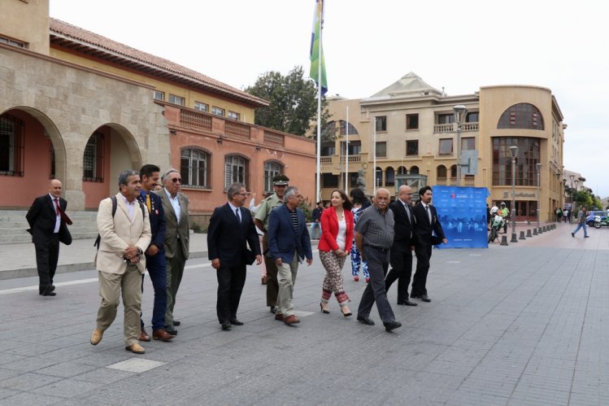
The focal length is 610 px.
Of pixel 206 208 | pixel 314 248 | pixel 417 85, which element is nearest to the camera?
pixel 314 248

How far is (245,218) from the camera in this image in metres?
7.47

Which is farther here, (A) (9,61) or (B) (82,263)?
(A) (9,61)

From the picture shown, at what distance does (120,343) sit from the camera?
6.41 metres

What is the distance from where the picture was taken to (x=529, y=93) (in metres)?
62.1

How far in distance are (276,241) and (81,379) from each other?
327 cm

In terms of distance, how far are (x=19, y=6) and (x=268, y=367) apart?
2050cm

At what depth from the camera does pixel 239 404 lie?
452cm

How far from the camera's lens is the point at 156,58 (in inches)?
1249

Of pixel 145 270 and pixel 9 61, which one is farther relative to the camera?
pixel 9 61

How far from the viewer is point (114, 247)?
19.0 ft

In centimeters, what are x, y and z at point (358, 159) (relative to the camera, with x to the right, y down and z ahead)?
(580, -466, 6575)

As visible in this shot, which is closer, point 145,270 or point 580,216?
point 145,270

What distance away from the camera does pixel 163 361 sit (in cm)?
573

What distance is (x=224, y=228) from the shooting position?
288 inches

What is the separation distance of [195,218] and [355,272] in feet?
53.2

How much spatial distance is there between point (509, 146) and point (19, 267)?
56.7m

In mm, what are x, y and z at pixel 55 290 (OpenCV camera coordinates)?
(-4215, 1474, 10297)

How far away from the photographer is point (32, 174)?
2206cm

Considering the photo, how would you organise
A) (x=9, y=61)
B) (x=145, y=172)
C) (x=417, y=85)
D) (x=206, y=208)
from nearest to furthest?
1. (x=145, y=172)
2. (x=9, y=61)
3. (x=206, y=208)
4. (x=417, y=85)

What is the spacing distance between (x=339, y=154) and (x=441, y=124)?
37.0ft

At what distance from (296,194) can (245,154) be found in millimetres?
23115

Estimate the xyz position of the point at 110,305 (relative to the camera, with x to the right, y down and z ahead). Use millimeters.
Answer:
(-1887, 995, 5902)
